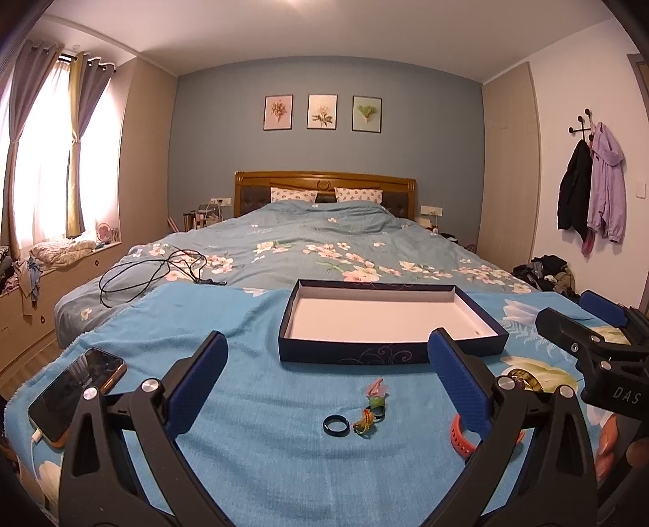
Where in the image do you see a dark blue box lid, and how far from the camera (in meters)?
(390, 353), 0.260 meters

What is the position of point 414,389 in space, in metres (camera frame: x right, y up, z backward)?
(0.091, -0.133, -0.224)

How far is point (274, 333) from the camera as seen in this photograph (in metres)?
0.31

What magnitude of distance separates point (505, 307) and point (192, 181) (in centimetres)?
292.4

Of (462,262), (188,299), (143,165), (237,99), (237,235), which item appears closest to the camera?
(188,299)

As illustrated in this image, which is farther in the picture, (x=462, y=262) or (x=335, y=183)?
(x=335, y=183)

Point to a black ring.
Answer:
[336, 426]

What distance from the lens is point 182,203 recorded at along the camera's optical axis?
2.49 metres

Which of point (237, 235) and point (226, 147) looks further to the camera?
point (226, 147)

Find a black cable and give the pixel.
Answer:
[150, 272]

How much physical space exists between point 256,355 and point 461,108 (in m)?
2.99

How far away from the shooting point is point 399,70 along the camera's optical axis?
2.01 metres

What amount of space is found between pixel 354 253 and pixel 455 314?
2.114 ft

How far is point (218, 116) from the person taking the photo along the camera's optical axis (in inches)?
86.95

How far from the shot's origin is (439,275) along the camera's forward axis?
2.843 feet

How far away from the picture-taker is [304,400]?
0.21 metres

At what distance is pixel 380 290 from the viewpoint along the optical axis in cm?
43.5

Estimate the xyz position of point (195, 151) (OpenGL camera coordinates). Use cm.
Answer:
(-148.0, 123.4, -231.9)

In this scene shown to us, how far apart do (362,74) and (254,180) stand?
160.0cm

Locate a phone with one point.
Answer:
(77,393)

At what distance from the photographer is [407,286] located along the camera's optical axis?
17.23 inches
